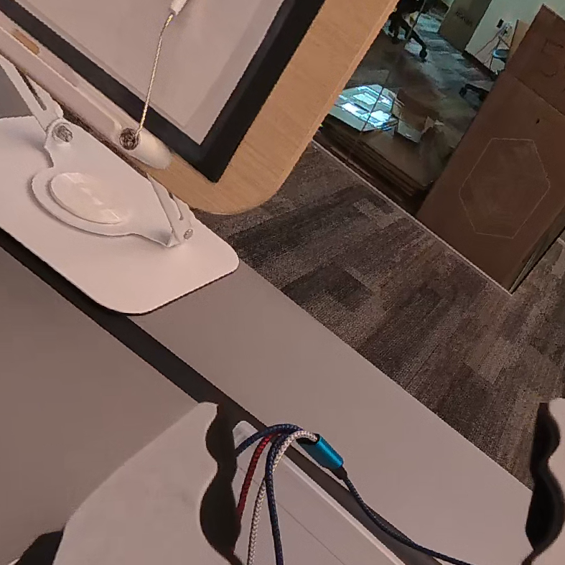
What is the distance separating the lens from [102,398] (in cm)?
40.3

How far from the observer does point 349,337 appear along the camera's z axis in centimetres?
188.0

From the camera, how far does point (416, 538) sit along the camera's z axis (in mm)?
401

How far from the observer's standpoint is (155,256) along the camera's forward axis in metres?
0.54

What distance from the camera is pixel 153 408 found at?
41.2 cm

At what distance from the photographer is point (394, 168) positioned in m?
2.90

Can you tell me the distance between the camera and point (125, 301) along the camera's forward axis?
0.48m

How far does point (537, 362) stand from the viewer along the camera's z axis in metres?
2.30
